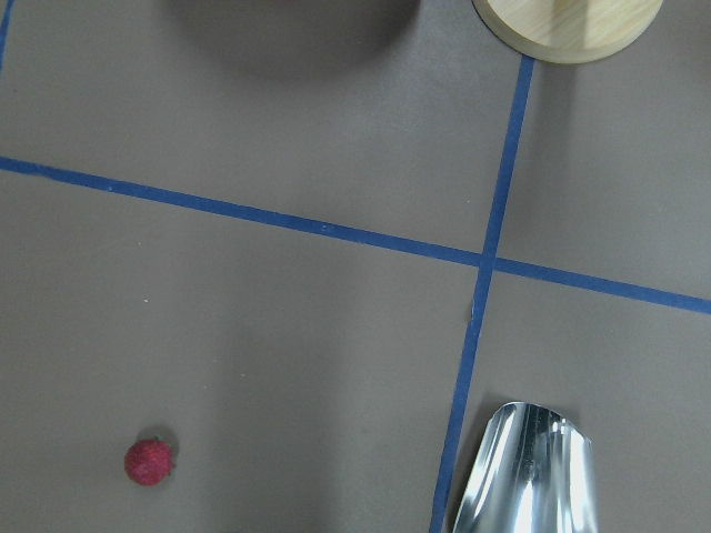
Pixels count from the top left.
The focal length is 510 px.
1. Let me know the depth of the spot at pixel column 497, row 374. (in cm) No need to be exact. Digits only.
37
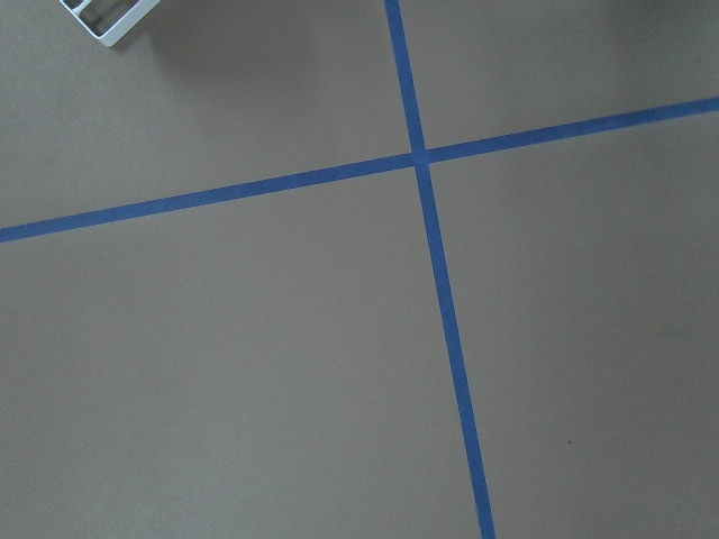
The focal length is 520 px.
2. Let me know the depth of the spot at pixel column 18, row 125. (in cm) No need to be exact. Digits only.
37
